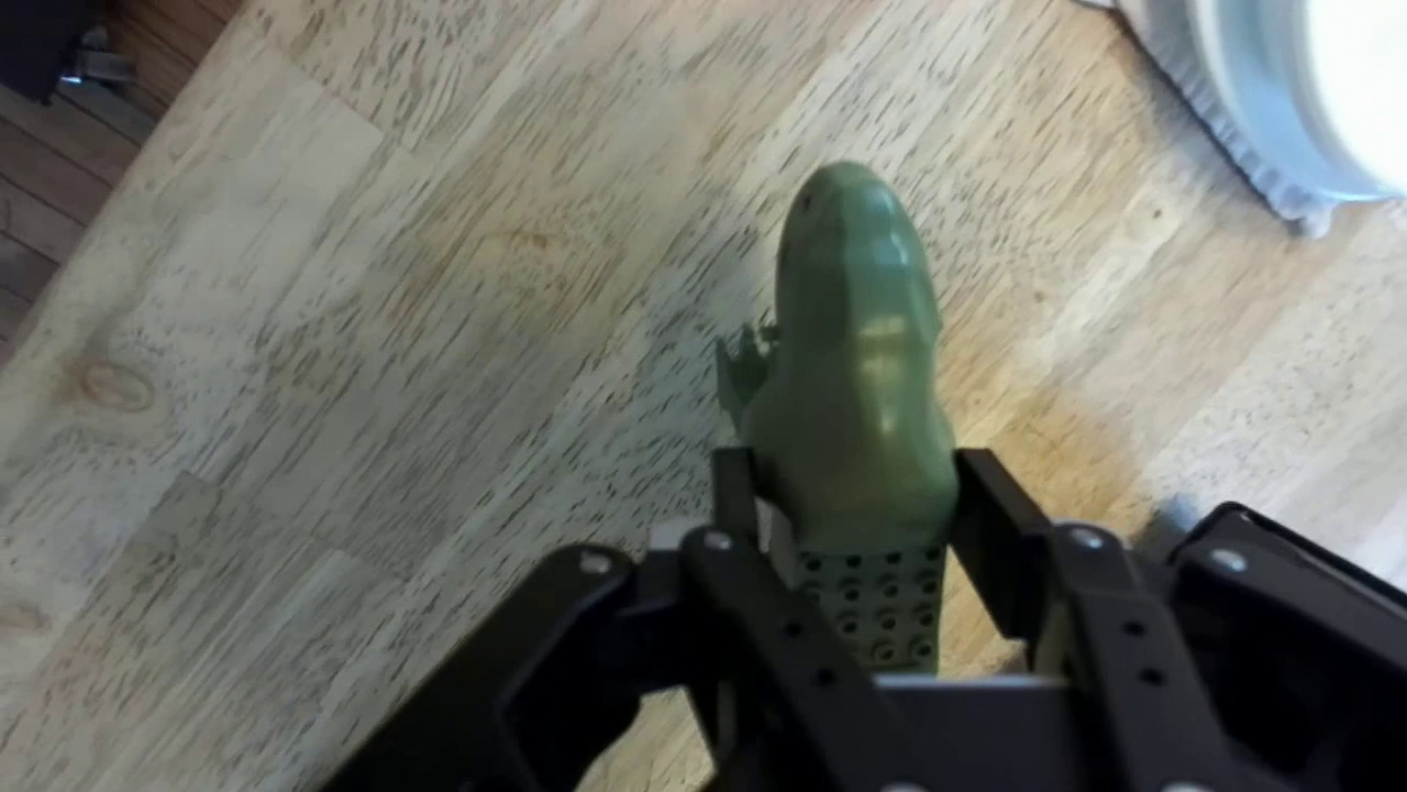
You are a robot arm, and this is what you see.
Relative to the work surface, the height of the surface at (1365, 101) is 32 mm.
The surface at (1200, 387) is 0 mm above the work surface.
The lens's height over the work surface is 209 mm.
